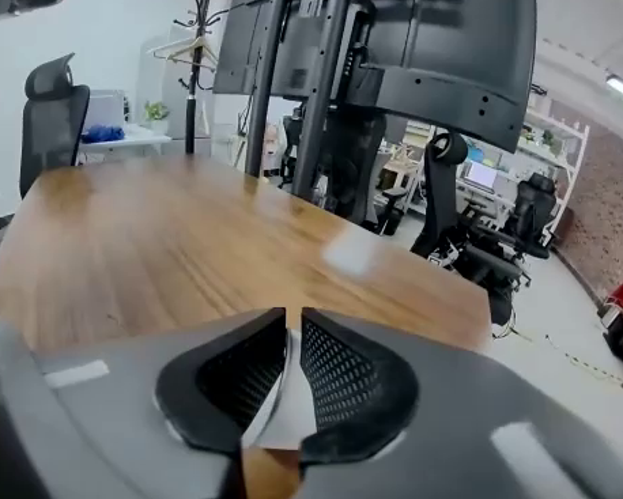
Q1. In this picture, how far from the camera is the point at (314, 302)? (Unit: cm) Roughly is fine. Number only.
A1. 22

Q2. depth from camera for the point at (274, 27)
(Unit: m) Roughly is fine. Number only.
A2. 0.35

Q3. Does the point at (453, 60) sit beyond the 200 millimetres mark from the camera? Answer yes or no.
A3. yes

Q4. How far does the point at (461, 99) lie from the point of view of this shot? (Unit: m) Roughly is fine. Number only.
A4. 0.29

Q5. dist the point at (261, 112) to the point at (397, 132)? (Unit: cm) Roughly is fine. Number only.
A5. 212

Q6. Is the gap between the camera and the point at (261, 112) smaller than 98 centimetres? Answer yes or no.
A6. yes

